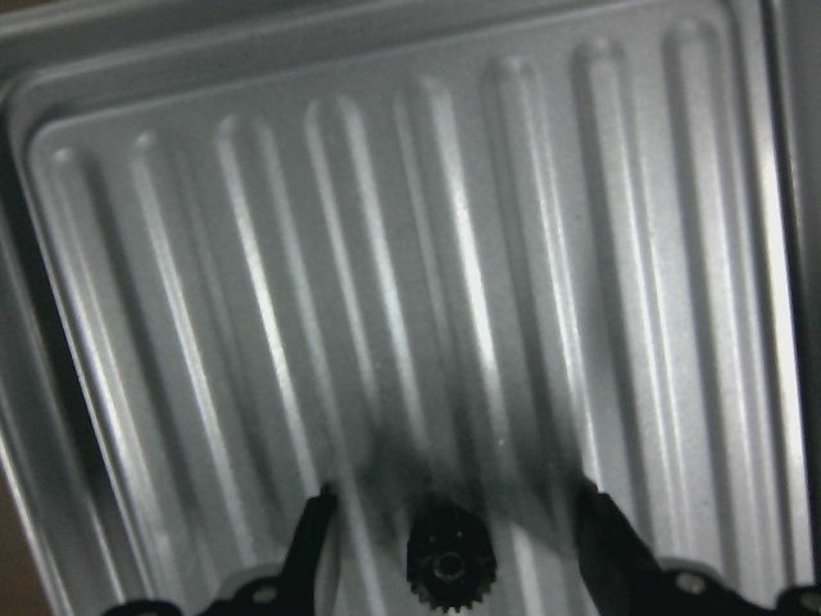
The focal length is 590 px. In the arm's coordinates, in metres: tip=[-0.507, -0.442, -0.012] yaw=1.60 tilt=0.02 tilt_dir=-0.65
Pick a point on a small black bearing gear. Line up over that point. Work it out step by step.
Small black bearing gear: pixel (452, 561)
Going straight down, the gripper lands at: (458, 526)
Gap right in the image ≈ -0.003 m
Gap up in the image ≈ 0.000 m
Image right, in the arm's axes = (cos(yaw), sin(yaw)) = (cos(1.60), sin(1.60)) = (-0.029, 1.000)
Image up, in the arm's axes = (-sin(yaw), cos(yaw)) = (-1.000, -0.029)
Move = gap right · image right + gap up · image up = -0.003 · (-0.029, 1.000) + 0.000 · (-1.000, -0.029) = (0.000, -0.003) m
New position = tip + move = (-0.507, -0.442) + (0.000, -0.003) = (-0.507, -0.445) m
Distance to move = √(0.000² + (-0.003)²) = 0.003 m
Lined up to begin with (within 0.02 m)? 0.003 < 0.02, so yes
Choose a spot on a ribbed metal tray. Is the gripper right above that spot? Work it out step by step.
Ribbed metal tray: pixel (391, 250)
Going straight down, the gripper lands at: (458, 526)
Gap right in the image ≈ -0.016 m
Gap up in the image ≈ 0.074 m
Image right, in the arm's axes = (cos(yaw), sin(yaw)) = (cos(1.60), sin(1.60)) = (-0.029, 1.000)
Image up, in the arm's axes = (-sin(yaw), cos(yaw)) = (-1.000, -0.029)
Move = gap right · image right + gap up · image up = -0.016 · (-0.029, 1.000) + 0.074 · (-1.000, -0.029) = (-0.074, -0.018) m
New position = tip + move = (-0.507, -0.442) + (-0.074, -0.018) = (-0.581, -0.460) m
Distance to move = √((-0.074)² + (-0.018)²) = 0.076 m
Lined up (within 0.02 m)? 0.076 ≥ 0.02, so no
